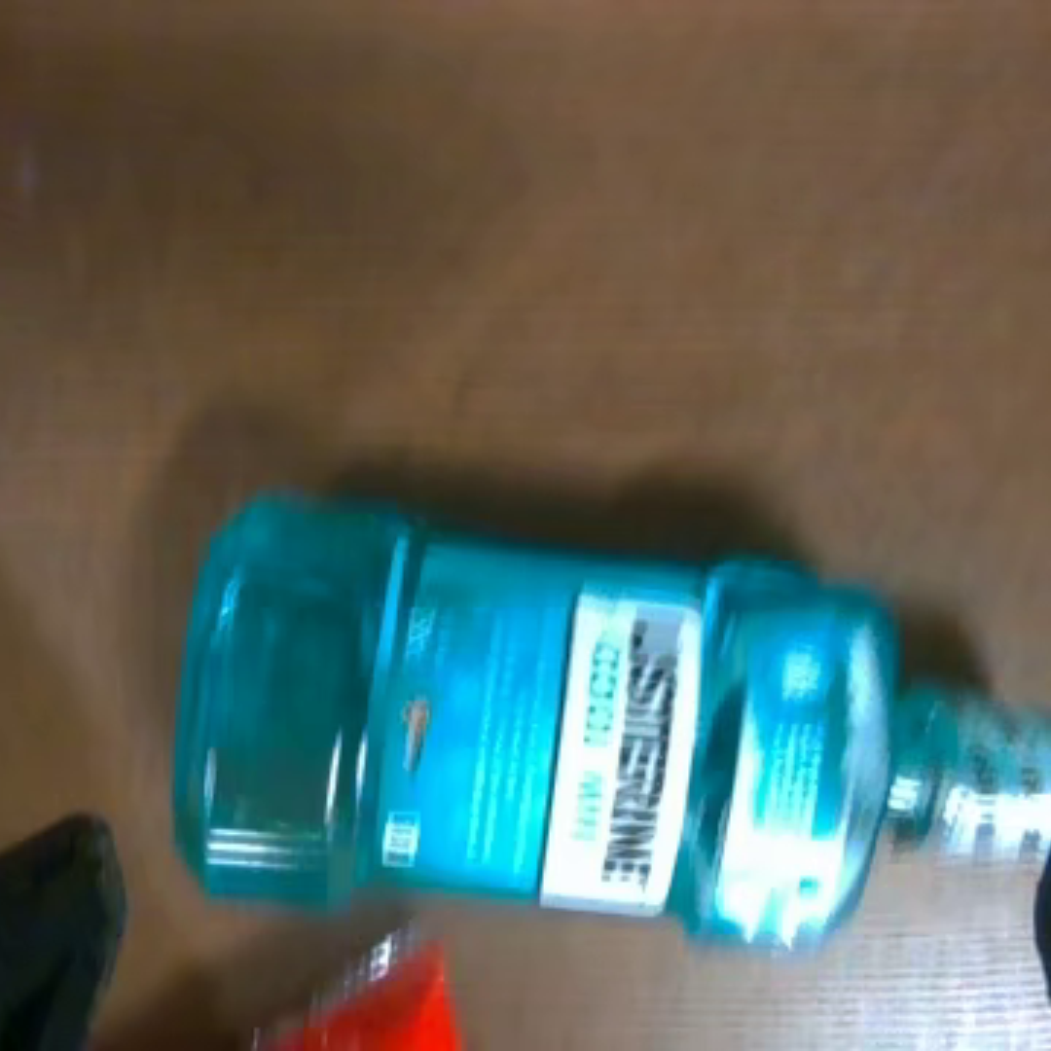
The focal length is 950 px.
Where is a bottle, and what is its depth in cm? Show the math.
Position in the image: (556, 728)
Edges: (181, 686), (890, 778)
Span in pixels = sqrt((890 - 181)^2 + (778 - 686)^2) = 715 px
True span ≈ 13.4 cm
Depth = focal length * true span / span in pixels = 950 * 13.4 / 715 = 17.8 cm
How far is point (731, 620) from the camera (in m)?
0.18
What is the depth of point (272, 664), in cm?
17.3
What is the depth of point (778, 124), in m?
0.21
